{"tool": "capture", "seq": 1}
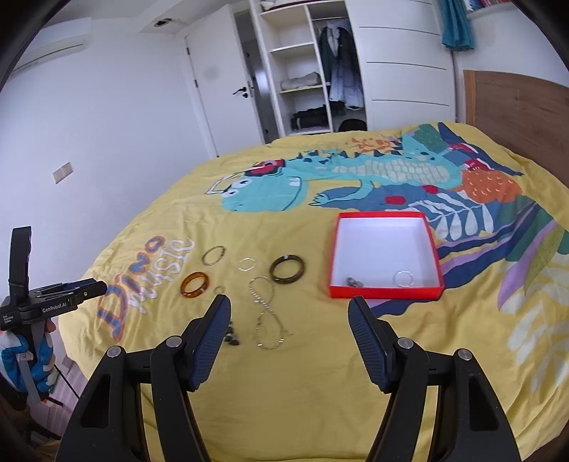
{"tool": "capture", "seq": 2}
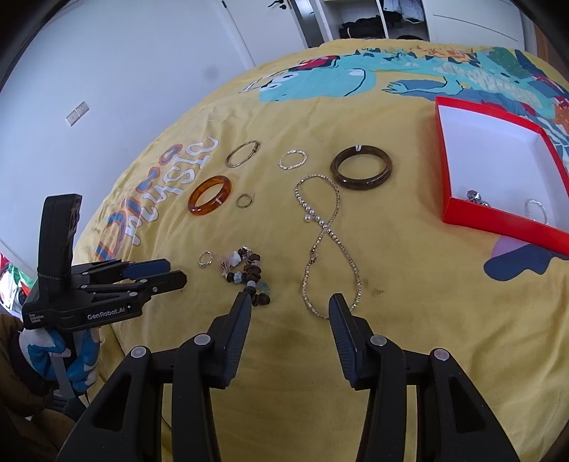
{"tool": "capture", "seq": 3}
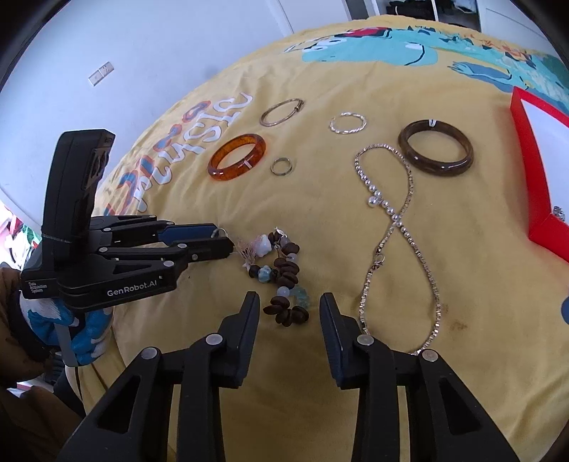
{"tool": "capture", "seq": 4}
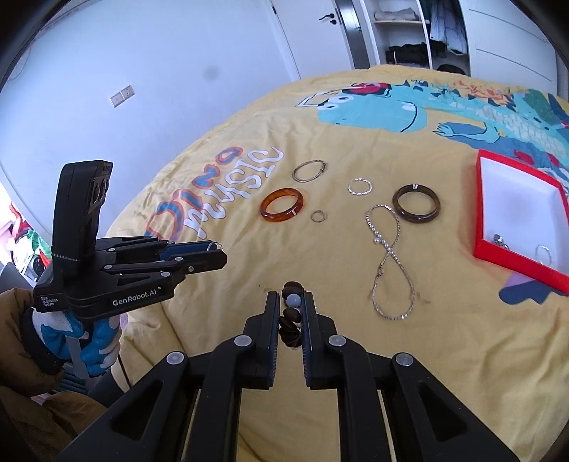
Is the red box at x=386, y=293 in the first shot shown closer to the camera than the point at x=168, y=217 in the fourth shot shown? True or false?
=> true
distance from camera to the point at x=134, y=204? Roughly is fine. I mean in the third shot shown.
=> 27 centimeters
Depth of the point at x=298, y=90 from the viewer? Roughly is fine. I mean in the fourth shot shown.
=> 85 centimeters
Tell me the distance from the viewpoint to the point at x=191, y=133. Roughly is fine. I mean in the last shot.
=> 142 centimeters
